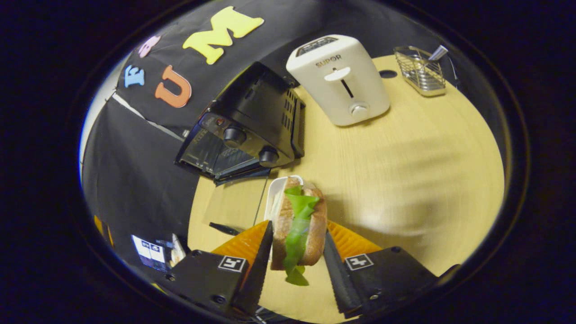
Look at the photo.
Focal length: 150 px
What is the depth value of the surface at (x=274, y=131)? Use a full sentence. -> From where the picture was taken, the surface at (x=274, y=131) is about 24 centimetres away.
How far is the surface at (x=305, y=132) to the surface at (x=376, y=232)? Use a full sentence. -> The direct distance between the surface at (x=305, y=132) and the surface at (x=376, y=232) works out to 28 centimetres.
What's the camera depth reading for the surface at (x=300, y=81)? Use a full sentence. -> The surface at (x=300, y=81) has a depth from the camera of 19 centimetres.
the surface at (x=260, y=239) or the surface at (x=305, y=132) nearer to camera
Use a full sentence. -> Of the surface at (x=260, y=239) and the surface at (x=305, y=132), the camera is closer to the surface at (x=260, y=239).
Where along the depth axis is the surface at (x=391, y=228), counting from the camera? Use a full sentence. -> The distance between the camera and the surface at (x=391, y=228) comes out to 14 centimetres.
